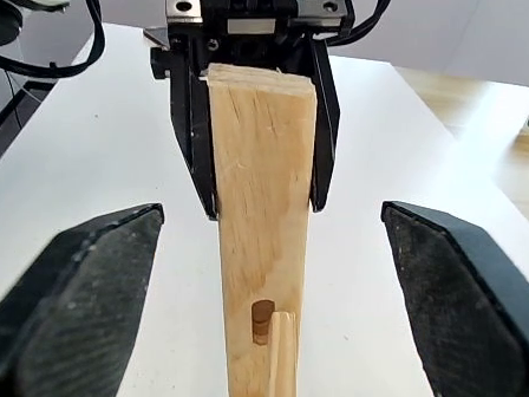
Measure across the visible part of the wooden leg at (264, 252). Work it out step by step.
Physical size ~ 3.3 cm
Opposite edges: (220, 256), (305, 250)
Size in the image = sqrt((305 - 220)**2 + (256 - 250)**2) = 85 px
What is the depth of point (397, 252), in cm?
9.5
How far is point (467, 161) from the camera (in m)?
0.527
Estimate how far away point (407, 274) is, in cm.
8.7
